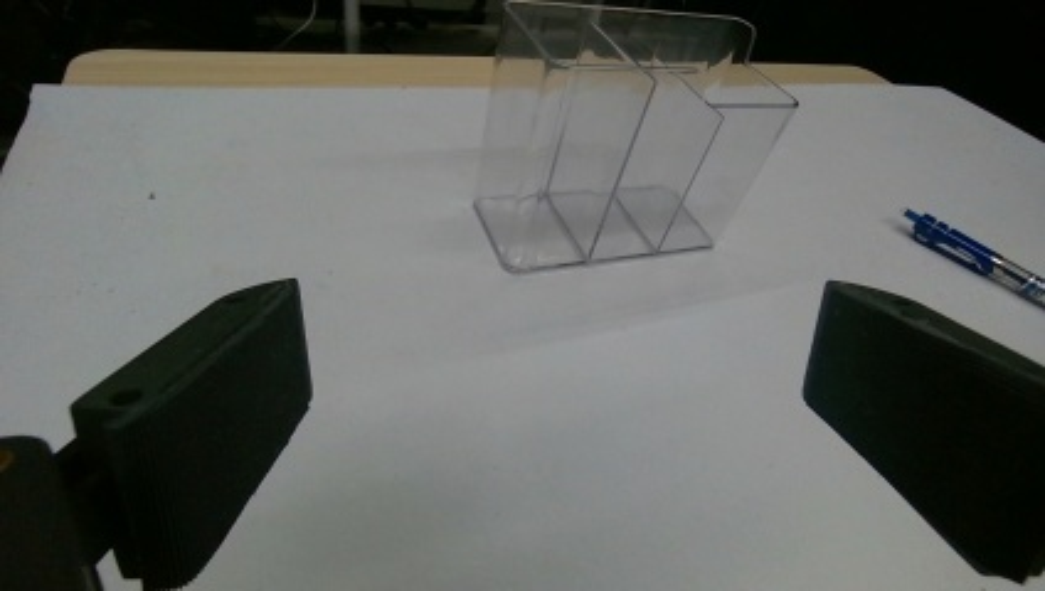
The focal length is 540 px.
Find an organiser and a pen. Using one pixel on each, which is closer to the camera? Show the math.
Organiser: at (637, 116), depth: about 22.2 cm
Pen: at (937, 237), depth: about 33.5 cm
Comparison: 22.2 < 33.5
Closer: organiser
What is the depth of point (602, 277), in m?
0.266
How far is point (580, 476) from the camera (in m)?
0.190
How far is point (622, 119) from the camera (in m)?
0.221
